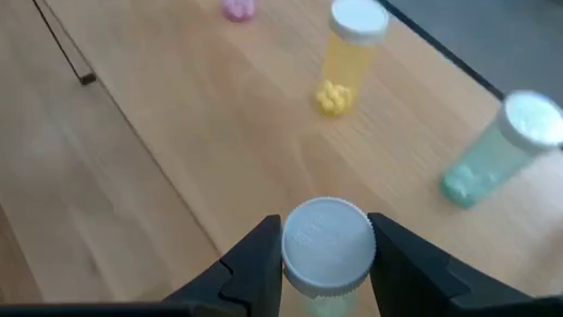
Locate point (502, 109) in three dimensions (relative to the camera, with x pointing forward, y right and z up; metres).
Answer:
(0.137, 0.088, 0.020)

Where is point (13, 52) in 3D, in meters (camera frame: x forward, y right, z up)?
(0.402, -0.296, 0.117)

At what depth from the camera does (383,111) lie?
0.685ft

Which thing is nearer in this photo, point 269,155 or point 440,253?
point 440,253

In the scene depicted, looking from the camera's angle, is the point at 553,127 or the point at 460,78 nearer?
the point at 553,127

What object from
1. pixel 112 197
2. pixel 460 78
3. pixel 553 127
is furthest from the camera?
pixel 112 197

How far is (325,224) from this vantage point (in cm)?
9.6

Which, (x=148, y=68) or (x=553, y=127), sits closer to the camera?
(x=553, y=127)

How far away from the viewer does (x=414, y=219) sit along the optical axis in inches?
6.87

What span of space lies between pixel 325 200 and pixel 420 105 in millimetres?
143

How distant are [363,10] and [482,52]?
195.0cm

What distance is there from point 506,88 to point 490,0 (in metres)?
0.701

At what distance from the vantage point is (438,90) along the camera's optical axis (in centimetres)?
22.2

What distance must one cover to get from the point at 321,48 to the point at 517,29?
7.154 feet

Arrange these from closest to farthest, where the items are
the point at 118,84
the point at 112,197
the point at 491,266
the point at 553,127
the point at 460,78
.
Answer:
the point at 553,127
the point at 491,266
the point at 118,84
the point at 460,78
the point at 112,197

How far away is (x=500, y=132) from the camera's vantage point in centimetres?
14.0

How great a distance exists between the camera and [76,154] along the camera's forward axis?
1.124 ft

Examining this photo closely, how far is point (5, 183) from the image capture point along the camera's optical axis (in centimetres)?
32.2

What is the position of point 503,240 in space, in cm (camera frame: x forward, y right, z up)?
(17.3, 11.3, -4.1)

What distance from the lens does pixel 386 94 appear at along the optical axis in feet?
0.709

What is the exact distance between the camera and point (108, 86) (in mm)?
203

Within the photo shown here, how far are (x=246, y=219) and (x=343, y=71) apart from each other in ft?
0.286

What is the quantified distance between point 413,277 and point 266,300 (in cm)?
3.1
